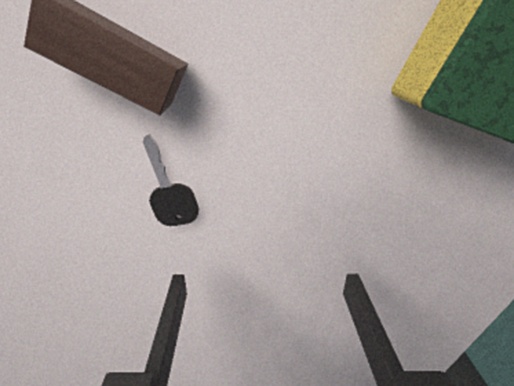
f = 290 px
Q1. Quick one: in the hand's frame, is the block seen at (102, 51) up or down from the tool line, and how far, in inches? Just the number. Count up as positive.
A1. +4.3

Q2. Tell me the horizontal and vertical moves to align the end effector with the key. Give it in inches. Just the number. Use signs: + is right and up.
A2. (-2.1, +1.4)

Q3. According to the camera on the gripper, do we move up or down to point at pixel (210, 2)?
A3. up

